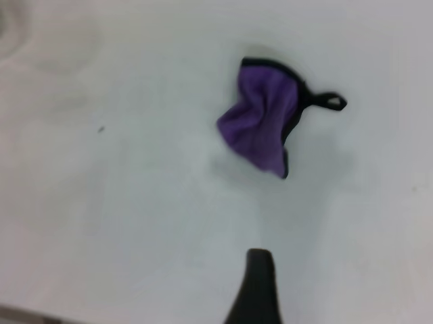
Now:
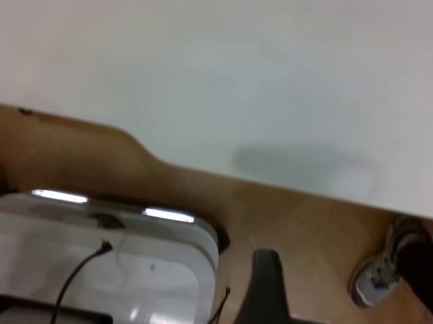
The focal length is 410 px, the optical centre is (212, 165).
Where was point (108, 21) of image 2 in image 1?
[109, 252]
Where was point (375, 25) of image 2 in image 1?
[317, 265]
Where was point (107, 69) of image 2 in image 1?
[106, 288]
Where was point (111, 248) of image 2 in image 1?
out of view
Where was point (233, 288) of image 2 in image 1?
out of view
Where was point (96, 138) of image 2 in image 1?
hidden
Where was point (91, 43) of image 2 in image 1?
[94, 268]
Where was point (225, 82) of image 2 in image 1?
[200, 301]
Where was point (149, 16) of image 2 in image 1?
[142, 249]
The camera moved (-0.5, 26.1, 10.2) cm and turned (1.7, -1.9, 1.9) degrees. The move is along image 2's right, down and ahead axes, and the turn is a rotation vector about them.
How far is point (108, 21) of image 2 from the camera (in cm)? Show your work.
Match in image 1: (109, 252)
Lens distortion: small
Corrected for the turn = (109, 252) rotated by (-1.7, 1.9, -1.9) degrees = (126, 267)
Disparity in y = 267 - 21 = 246 px
Pixels from centre = 267 - 165 = 102 px
Depth = (focal length × move down - pixels from centre × move ahead) / disparity = (410 × 26.1 - 102 × 10.2) / 246 = (10701 - 1040.4) / 246 = 9660.6 / 246 = 39.3 cm
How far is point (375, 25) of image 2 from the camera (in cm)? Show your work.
Match in image 1: (317, 265)
Lens distortion: small
Corrected for the turn = (317, 265) rotated by (-1.7, 1.9, -1.9) degrees = (336, 275)
Disparity in y = 275 - 25 = 250 px
Pixels from centre = 275 - 165 = 110 px
Depth = (focal length × move down - pixels from centre × move ahead) / disparity = (410 × 26.1 - 110 × 10.2) / 250 = (10701 - 1122) / 250 = 9579 / 250 = 38.3 cm
